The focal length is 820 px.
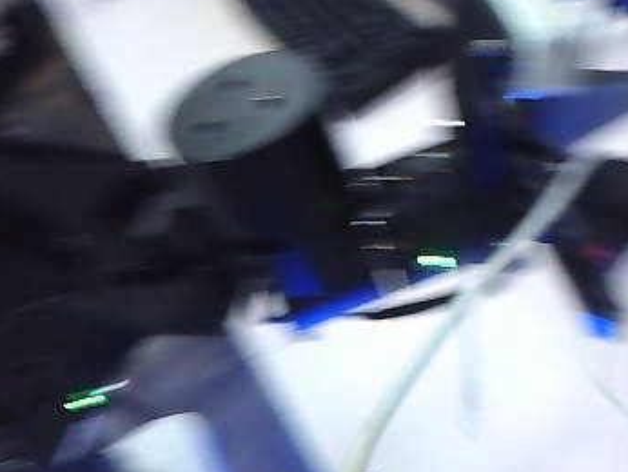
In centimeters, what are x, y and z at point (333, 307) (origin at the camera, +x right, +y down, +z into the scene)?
(0.8, 2.9, 33.5)

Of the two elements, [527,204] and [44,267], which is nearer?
[527,204]

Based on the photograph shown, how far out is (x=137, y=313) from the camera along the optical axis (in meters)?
0.354

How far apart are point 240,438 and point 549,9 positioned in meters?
0.475

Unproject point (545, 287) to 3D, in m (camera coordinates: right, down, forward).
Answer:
(0.180, 0.041, 0.633)

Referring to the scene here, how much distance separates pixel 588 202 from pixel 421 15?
0.696m

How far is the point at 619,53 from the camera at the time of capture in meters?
0.772

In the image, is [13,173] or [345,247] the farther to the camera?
[13,173]

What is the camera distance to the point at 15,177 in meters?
0.378

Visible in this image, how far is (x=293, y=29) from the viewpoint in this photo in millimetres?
997

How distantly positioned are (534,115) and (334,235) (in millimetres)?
87

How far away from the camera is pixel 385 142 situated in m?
0.827

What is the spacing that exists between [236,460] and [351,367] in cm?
10.8

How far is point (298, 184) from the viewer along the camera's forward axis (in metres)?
0.293

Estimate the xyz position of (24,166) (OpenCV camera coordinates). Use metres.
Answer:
(-0.127, -0.032, 0.382)

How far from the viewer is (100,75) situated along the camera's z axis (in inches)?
46.36

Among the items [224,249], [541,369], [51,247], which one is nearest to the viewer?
[224,249]

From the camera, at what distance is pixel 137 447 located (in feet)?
2.291

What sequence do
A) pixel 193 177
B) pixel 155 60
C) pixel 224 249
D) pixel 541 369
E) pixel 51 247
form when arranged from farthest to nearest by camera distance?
pixel 155 60
pixel 541 369
pixel 51 247
pixel 224 249
pixel 193 177

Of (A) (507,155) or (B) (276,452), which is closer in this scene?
(A) (507,155)

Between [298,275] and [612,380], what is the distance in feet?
1.086

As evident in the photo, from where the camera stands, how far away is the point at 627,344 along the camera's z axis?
1.883 ft

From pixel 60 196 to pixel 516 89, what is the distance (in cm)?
20.3
